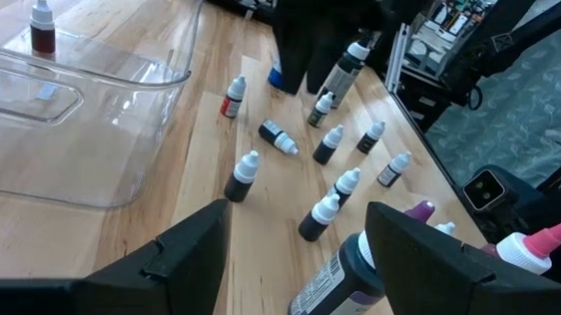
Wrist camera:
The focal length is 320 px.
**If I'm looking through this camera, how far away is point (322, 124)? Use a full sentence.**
The distance from the camera to point (322, 124) is 438 millimetres.

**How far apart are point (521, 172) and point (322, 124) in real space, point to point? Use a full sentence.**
The vector from point (521, 172) to point (322, 124) has a length of 1783 millimetres.

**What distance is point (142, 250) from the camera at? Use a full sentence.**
Point (142, 250) appears at a camera distance of 69 millimetres.

